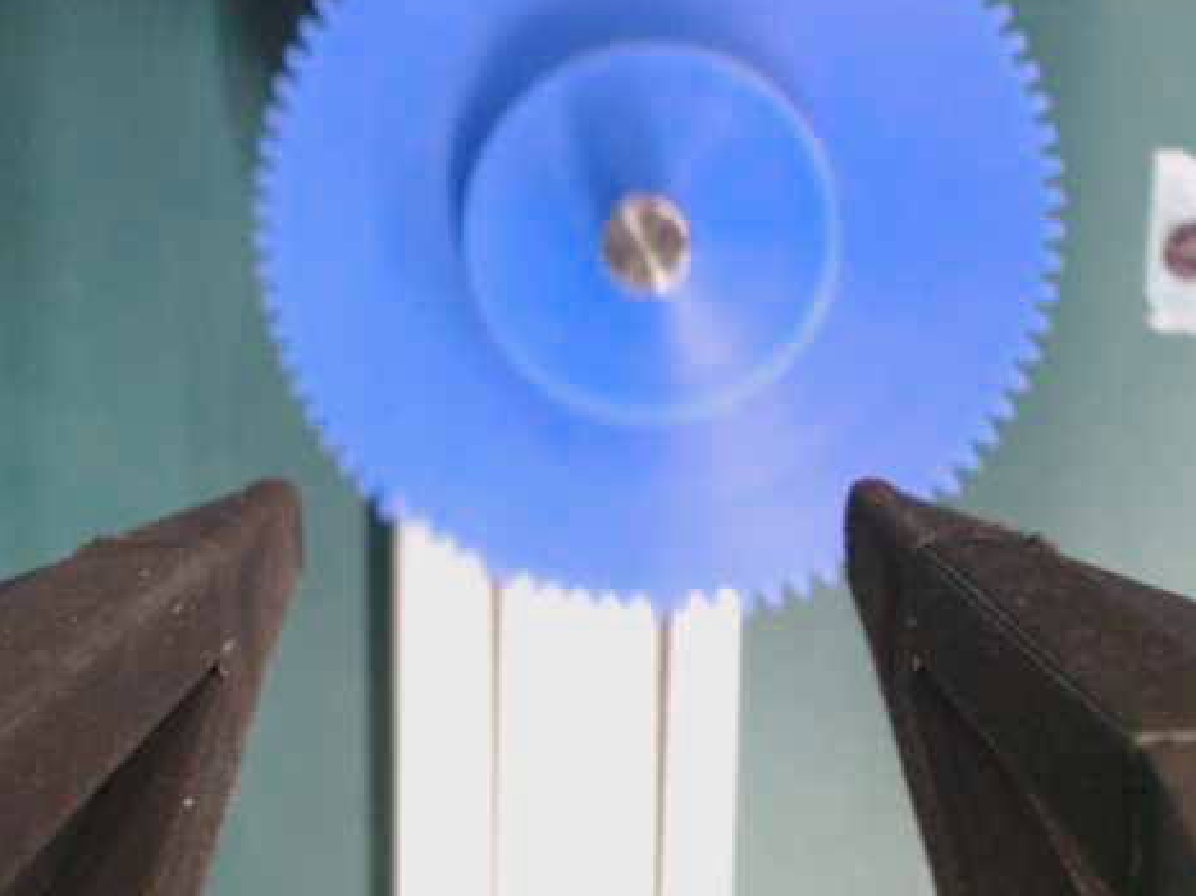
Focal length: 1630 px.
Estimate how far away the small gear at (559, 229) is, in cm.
24.5
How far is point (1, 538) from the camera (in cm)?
31.2
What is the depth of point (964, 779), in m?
0.138
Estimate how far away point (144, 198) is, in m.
0.301
